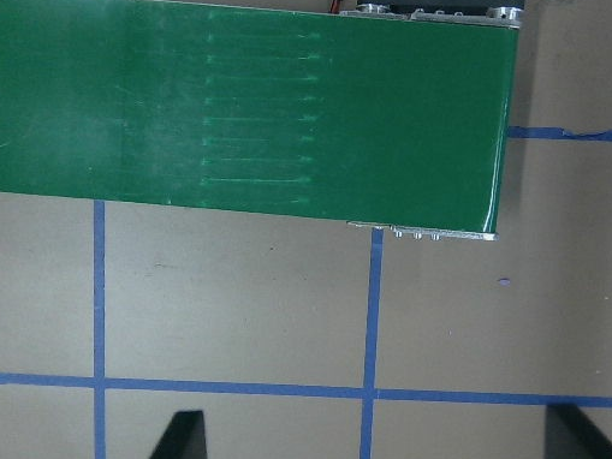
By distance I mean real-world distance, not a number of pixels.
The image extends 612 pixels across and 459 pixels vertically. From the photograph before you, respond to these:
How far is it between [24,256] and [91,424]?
16.5cm

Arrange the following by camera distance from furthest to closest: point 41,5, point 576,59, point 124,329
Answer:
point 124,329 > point 576,59 > point 41,5

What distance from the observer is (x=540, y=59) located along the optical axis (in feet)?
1.48

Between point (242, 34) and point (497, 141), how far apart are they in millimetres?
200

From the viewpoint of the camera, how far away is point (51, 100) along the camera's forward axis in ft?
1.35

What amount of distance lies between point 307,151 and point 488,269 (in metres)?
0.20

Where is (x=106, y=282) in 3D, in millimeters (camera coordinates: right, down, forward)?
(-176, 47, 502)

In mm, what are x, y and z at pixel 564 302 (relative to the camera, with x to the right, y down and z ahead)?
(228, 64, 481)

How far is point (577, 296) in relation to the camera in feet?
1.57

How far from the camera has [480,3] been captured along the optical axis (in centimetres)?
38.3

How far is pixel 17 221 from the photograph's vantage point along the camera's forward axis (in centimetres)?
49.8

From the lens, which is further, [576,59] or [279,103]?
[576,59]

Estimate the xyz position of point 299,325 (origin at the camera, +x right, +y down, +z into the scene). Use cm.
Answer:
(-0.5, 8.5, 49.8)

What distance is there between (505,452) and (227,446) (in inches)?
9.98

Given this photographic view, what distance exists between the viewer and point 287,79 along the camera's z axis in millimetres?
399

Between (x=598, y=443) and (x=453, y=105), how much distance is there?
1.016 ft

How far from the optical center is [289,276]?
49.1cm

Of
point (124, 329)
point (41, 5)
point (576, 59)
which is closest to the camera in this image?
point (41, 5)

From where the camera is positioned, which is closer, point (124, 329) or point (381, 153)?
point (381, 153)

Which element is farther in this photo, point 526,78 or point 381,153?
point 526,78

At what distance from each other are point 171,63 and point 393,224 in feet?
0.66

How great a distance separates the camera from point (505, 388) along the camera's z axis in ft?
1.63

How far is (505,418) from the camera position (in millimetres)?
500
